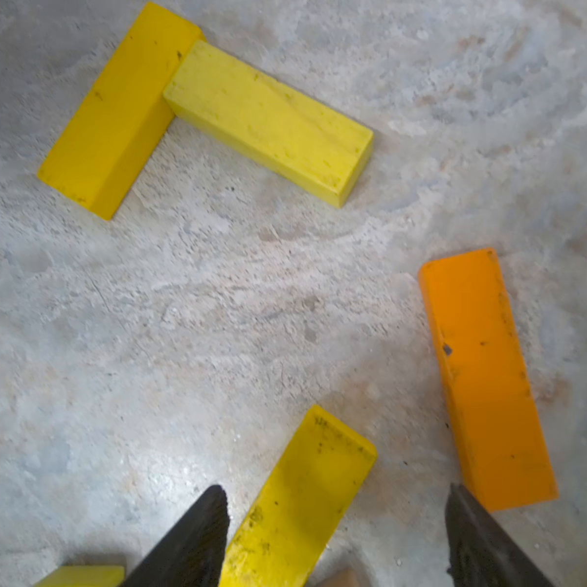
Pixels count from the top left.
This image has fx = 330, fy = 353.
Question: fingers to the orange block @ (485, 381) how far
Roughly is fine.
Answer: 7 cm

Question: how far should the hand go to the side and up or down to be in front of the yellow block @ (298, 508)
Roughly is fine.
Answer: 1 cm left / 3 cm down

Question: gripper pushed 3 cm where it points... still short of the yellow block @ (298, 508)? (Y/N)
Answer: N

